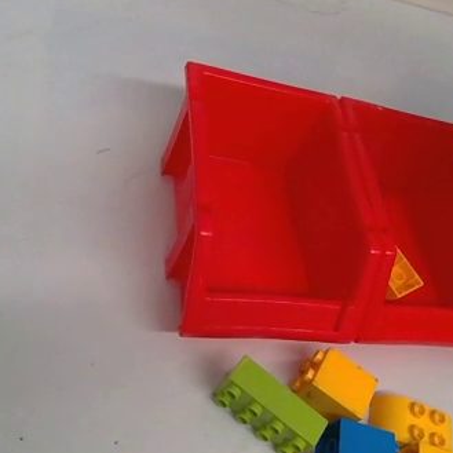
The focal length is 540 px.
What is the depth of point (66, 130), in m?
0.399
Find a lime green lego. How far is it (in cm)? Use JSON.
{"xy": [260, 402], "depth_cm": 31.1}
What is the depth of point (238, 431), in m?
0.330
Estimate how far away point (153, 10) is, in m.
0.507
